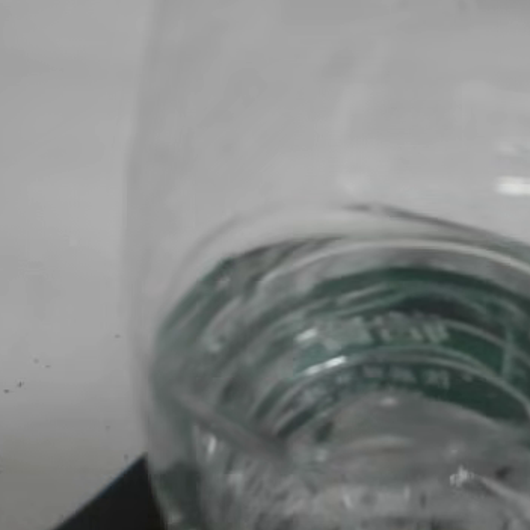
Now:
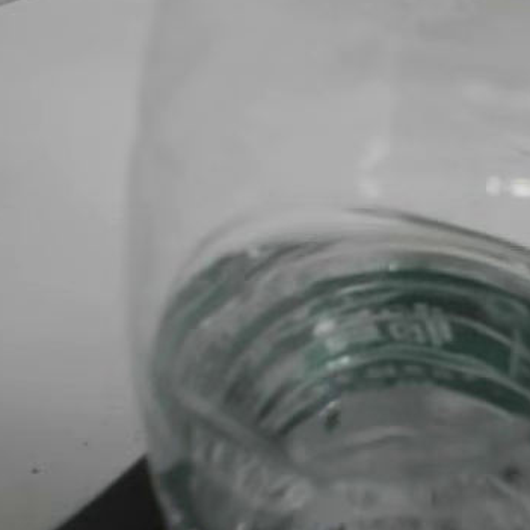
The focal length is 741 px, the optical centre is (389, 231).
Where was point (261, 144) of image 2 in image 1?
[108, 148]
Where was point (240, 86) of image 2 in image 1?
[83, 90]
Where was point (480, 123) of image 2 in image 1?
[337, 105]
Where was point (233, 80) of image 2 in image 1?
[75, 84]
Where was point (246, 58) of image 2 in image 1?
[89, 59]
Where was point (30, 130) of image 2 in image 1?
out of view
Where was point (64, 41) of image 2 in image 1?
out of view
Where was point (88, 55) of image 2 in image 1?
out of view
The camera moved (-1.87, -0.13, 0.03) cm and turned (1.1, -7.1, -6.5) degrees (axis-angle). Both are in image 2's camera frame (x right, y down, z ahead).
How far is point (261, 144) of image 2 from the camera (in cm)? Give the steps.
Match in image 1: (108, 148)
Lens distortion: small
Without the rotation = (108, 148) rotated by (-1.1, 7.1, 6.5) degrees = (219, 140)
Shift in x = 219 - 261 = -42 px
Pixels from centre = 219 - 389 = -170 px
Depth = (focal length × move right - pixels from centre × move ahead) / shift = (741 × (-1.87) - (-170) × 0.03) / (-42) = (-1385.67 - (-5.1)) / (-42) = -1380.57 / (-42) = 32.9 cm
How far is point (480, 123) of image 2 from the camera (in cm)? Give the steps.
Match in image 1: (337, 105)
Lens distortion: small
Without the rotation = (337, 105) rotated by (-1.1, 7.1, 6.5) degrees = (443, 120)
Shift in x = 443 - 480 = -37 px
Pixels from centre = 443 - 389 = 54 px
Depth = (focal length × move right - pixels from centre × move ahead) / shift = (741 × (-1.87) - 54 × 0.03) / (-37) = (-1385.67 - 1.62) / (-37) = -1387.29 / (-37) = 37.5 cm
